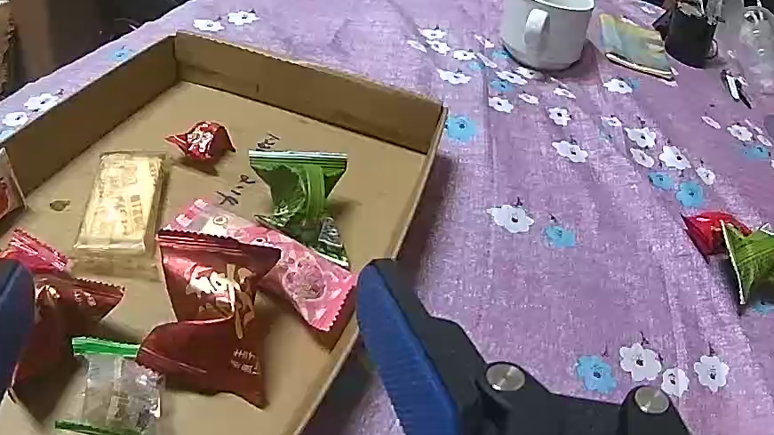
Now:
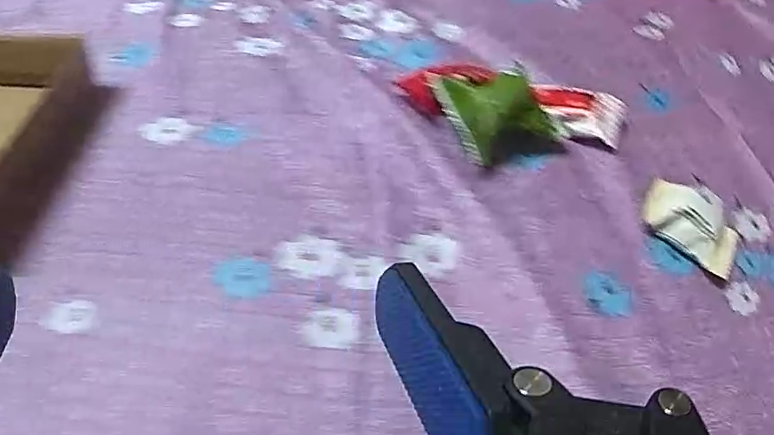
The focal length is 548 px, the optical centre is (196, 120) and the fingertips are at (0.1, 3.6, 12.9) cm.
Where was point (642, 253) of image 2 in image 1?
out of view
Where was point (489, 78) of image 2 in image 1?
[748, 232]
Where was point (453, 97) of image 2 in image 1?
[732, 245]
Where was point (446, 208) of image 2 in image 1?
[722, 337]
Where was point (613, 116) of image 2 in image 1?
out of view
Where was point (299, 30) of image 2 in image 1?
[602, 144]
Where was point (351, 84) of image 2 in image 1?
[650, 211]
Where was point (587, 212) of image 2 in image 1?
out of view
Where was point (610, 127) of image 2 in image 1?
out of view
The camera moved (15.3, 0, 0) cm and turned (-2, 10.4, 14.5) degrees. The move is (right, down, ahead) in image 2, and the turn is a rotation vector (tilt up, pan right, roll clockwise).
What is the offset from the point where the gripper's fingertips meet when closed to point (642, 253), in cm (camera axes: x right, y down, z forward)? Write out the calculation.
Same point in image 1: out of view, so can't triangulate
Depth ≈ 17.7 cm
Right of the camera ≈ 19.8 cm
Down from the camera ≈ 5.9 cm
From the fingertips = (right, down, depth) - fingertips = (19.8, 5.9, 17.7) - (0.1, 3.6, 12.9) = (19.7, 2.3, 4.8) cm
Between the fingers? no
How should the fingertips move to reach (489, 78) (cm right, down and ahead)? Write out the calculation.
Same point in image 1: (748, 232)
Lens distortion: too large to triangulate
Depth ≈ 26.7 cm
Right of the camera ≈ 15.9 cm
Down from the camera ≈ -2.3 cm
From the fingertips = (right, down, depth) - fingertips = (15.9, -2.3, 26.7) - (0.1, 3.6, 12.9) = (15.8, -5.9, 13.8) cm
Between the fingers? no
